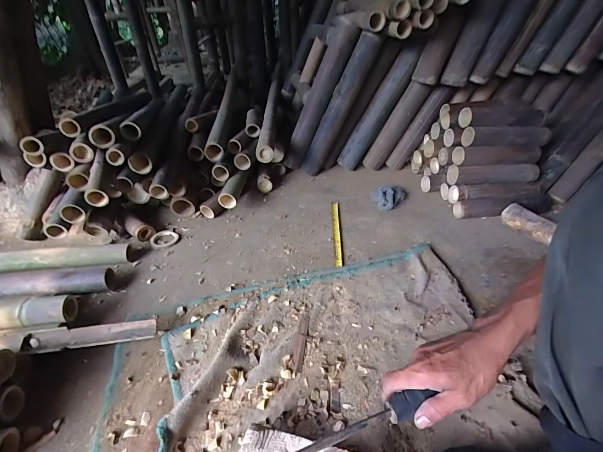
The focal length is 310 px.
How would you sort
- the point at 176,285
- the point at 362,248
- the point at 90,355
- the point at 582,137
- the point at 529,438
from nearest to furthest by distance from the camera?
the point at 529,438 < the point at 90,355 < the point at 176,285 < the point at 362,248 < the point at 582,137

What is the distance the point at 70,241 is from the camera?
2.888ft

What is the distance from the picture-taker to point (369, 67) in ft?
3.103

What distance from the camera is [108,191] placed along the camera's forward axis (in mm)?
860

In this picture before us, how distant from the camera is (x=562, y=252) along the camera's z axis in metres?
0.292

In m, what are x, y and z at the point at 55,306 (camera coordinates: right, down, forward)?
(-0.490, 0.161, 0.615)

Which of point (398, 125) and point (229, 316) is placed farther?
point (398, 125)

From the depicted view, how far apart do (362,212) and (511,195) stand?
17.49 inches

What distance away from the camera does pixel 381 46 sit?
89.8 centimetres

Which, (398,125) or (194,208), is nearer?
(194,208)

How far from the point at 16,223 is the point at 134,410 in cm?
76.7

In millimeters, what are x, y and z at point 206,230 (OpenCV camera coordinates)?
(-281, 12, 915)

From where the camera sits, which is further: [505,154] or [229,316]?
[505,154]

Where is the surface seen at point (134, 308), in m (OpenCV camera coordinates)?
(-0.378, 0.186, 0.699)

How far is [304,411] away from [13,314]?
1.931 feet

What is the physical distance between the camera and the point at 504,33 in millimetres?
854

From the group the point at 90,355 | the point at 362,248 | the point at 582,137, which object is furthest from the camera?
the point at 582,137

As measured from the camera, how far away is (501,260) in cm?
78.0

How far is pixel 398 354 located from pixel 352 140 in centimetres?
76.1

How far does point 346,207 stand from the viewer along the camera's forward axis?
3.282ft

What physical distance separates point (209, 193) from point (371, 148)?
23.38 inches

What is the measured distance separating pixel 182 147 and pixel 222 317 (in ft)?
1.903

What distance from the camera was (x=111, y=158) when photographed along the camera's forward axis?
72.2 centimetres
